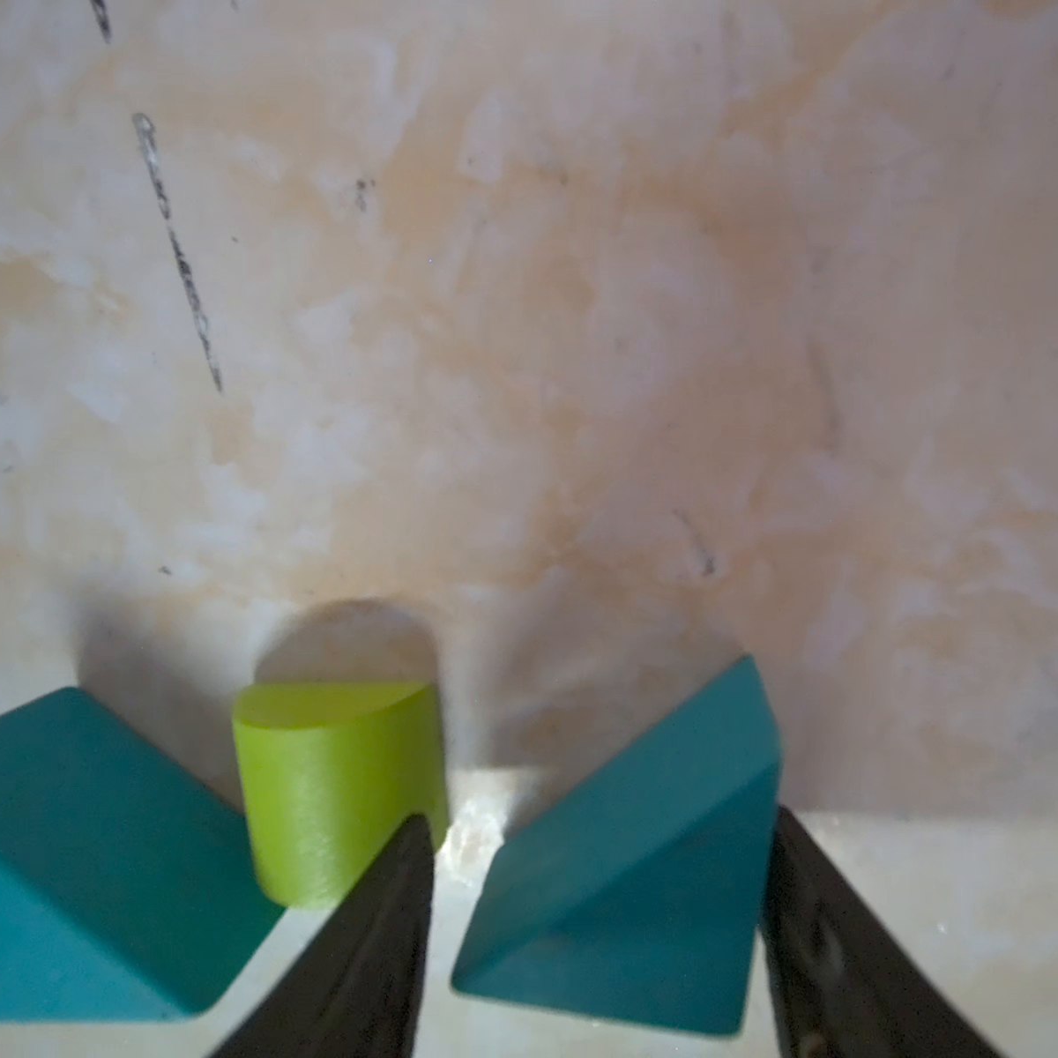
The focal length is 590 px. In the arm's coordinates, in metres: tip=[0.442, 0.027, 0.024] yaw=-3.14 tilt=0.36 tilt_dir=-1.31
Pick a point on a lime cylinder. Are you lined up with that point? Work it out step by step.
Lime cylinder: pixel (342, 747)
Going straight down, the gripper lands at: (582, 863)
Gap right in the picture ≈ -0.038 m
Gap up in the picture ≈ 0.018 m
Picture right, in the arm's axes = (cos(yaw), sin(yaw)) = (cos(-3.14), sin(-3.14)) = (-1.000, -0.002)
Picture up, in the arm's axes = (-sin(yaw), cos(yaw)) = (0.002, -1.000)
Move = gap right · picture right + gap up · picture up = -0.038 · (-1.000, -0.002) + 0.018 · (0.002, -1.000) = (0.038, -0.018) m
Target = tip + move = (0.442, 0.027) + (0.038, -0.018) = (0.480, 0.009) m
Length of the move = √(0.038² + (-0.018)²) = 0.042 m
Lined up (within 0.02 m)? 0.042 ≥ 0.02, so no
